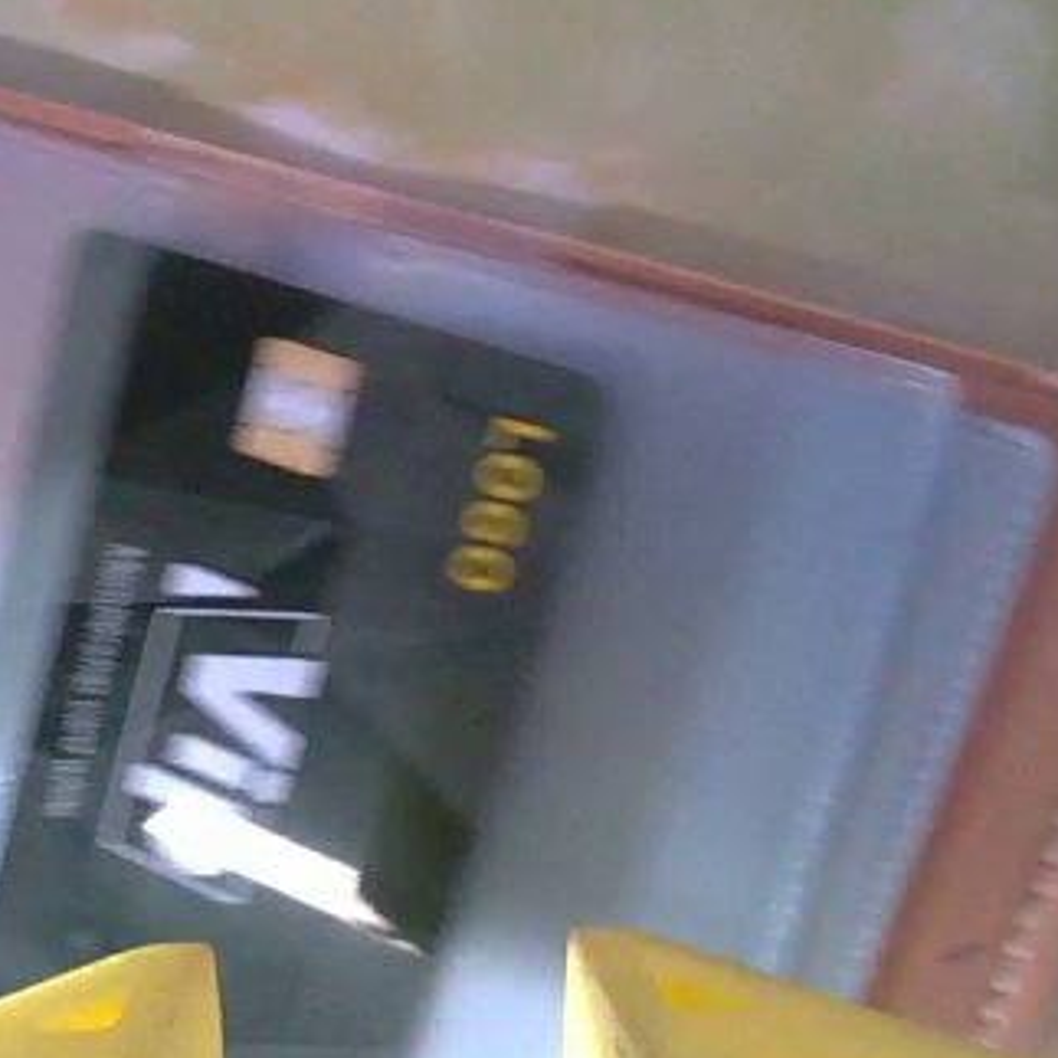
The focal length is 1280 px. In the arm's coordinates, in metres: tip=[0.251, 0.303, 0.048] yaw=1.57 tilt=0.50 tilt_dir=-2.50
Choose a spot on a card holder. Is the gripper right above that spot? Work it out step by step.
Card holder: at (751, 594)
Where the gripper would land: (476, 878)
Gap right in the picture ≈ 0.025 m
Gap up in the picture ≈ 0.025 m
Picture right, in the arm's axes = (cos(yaw), sin(yaw)) = (cos(1.57), sin(1.57)) = (0.001, 1.000)
Picture up, in the arm's axes = (-sin(yaw), cos(yaw)) = (-1.000, 0.001)
Move = gap right × picture right + gap up × picture up = 0.025 × (0.001, 1.000) + 0.025 × (-1.000, 0.001) = (-0.025, 0.025) m
New position = tip + move = (0.251, 0.303) + (-0.025, 0.025) = (0.226, 0.328) m
Length of the move = √((-0.025)² + 0.025²) = 0.035 m
Lined up (within 0.02 m)? 0.035 ≥ 0.02, so no
